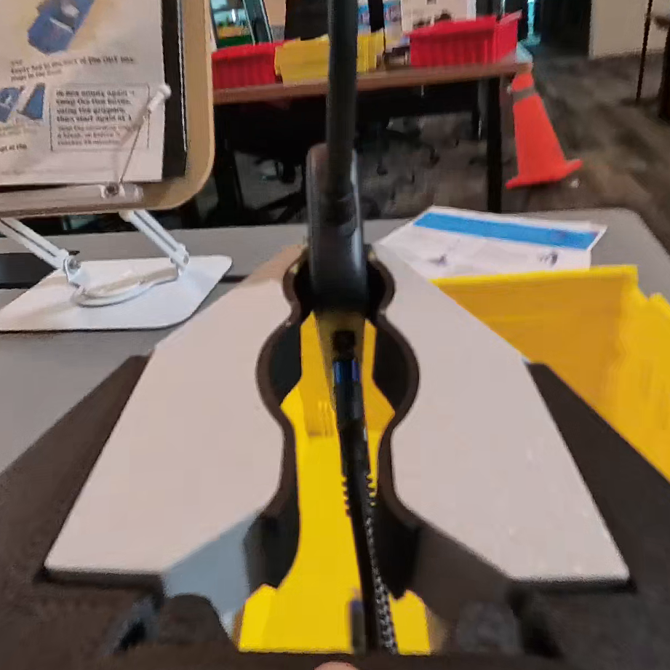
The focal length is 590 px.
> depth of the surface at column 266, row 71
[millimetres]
The camera is separated from the surface at column 266, row 71 by 1797 millimetres.
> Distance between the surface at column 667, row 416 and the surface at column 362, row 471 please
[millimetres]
The surface at column 667, row 416 and the surface at column 362, row 471 sit about 194 millimetres from each other.
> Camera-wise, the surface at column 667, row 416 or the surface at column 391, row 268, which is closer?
The surface at column 667, row 416 and the surface at column 391, row 268 differ in depth, and the closer of them is the surface at column 391, row 268.
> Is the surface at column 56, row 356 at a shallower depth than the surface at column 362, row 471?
no
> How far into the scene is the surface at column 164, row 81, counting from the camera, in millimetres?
Measured from the camera, the surface at column 164, row 81 is 460 millimetres away.
